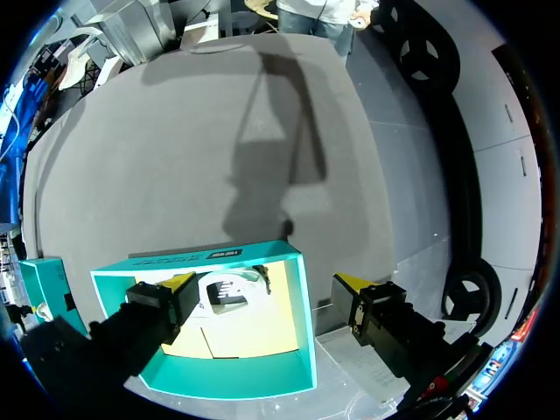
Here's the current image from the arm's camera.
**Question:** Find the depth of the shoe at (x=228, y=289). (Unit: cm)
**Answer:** Approximately 30.6 centimeters

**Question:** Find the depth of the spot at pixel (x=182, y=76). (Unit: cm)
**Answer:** Approximately 36.1 centimeters

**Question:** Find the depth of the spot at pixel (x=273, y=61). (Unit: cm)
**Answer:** Approximately 38.8 centimeters

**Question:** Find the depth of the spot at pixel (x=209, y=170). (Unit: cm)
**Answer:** Approximately 36.2 centimeters

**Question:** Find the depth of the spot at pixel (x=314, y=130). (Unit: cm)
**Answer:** Approximately 39.0 centimeters

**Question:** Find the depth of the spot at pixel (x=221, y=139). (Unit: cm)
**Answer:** Approximately 36.7 centimeters

